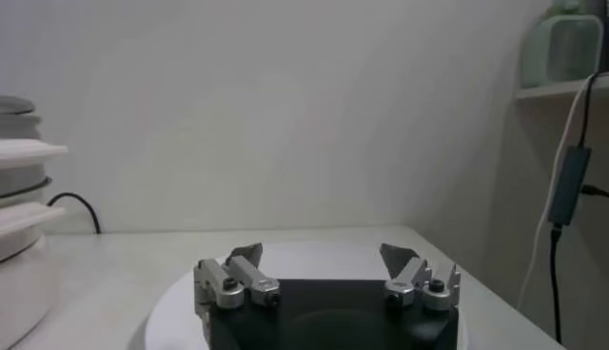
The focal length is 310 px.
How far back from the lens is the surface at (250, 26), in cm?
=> 56.8cm
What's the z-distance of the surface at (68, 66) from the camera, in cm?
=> 56.9cm
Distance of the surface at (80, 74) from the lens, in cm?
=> 57.2cm
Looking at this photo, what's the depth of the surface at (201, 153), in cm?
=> 60.3cm
